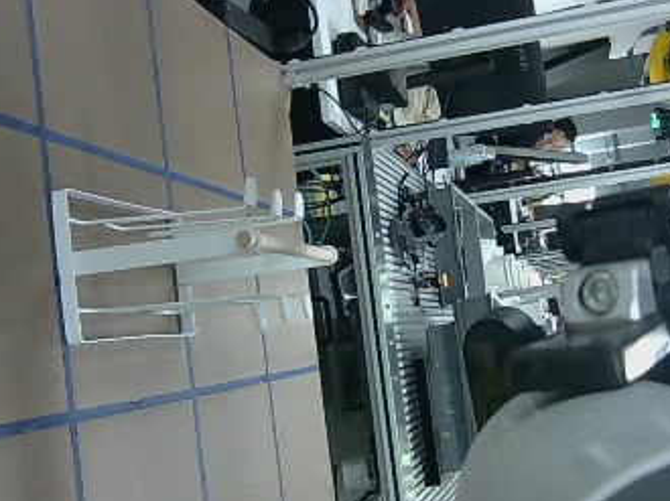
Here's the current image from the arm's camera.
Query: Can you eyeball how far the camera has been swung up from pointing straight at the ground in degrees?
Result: 75 degrees
